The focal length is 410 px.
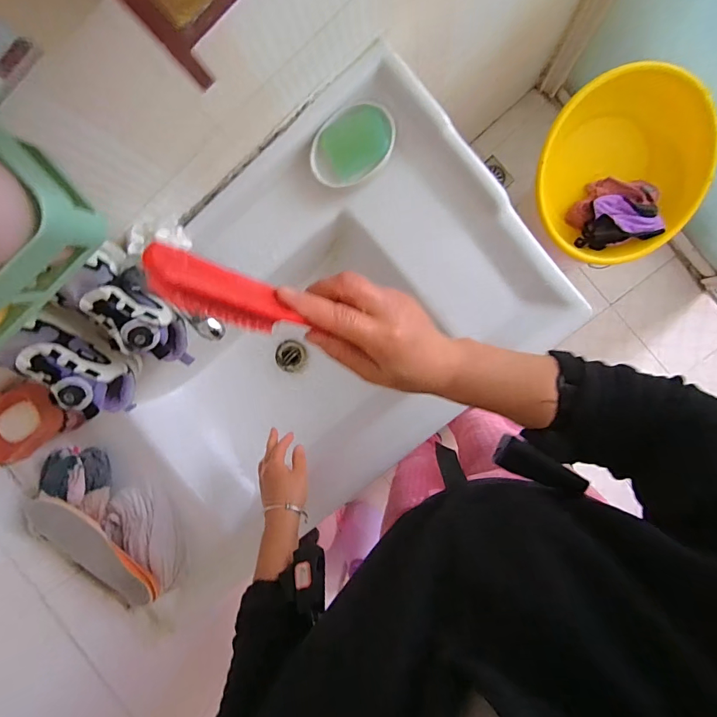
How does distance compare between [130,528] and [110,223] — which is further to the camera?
[130,528]

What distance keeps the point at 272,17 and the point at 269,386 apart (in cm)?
53.7

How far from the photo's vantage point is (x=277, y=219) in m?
0.605

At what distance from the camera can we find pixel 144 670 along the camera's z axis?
2.026 feet

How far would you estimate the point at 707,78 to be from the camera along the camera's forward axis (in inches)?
41.31

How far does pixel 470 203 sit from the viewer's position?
0.563 m

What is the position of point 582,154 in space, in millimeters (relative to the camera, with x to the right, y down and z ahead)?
(511, -465, 933)

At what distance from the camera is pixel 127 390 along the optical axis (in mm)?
590

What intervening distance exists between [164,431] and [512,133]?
4.258ft

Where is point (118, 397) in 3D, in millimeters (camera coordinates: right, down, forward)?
(-347, 57, 590)

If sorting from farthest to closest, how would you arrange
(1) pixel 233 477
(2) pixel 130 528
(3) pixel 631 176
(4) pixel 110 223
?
(3) pixel 631 176
(1) pixel 233 477
(2) pixel 130 528
(4) pixel 110 223

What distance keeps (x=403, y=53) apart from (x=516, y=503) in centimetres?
63.1

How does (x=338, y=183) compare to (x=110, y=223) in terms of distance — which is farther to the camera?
(x=338, y=183)

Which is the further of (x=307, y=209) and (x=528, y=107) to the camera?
(x=528, y=107)

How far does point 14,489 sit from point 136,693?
0.356 meters

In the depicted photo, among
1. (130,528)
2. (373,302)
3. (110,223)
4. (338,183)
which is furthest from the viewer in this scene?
(130,528)

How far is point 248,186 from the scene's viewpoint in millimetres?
576

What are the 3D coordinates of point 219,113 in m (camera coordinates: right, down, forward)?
(-0.155, -0.273, 0.456)

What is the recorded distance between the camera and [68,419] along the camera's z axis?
636 millimetres

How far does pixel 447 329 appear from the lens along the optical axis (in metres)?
0.628

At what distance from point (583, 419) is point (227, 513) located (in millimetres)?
604

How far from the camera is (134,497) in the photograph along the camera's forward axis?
64.2 cm

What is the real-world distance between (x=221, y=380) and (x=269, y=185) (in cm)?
33.9
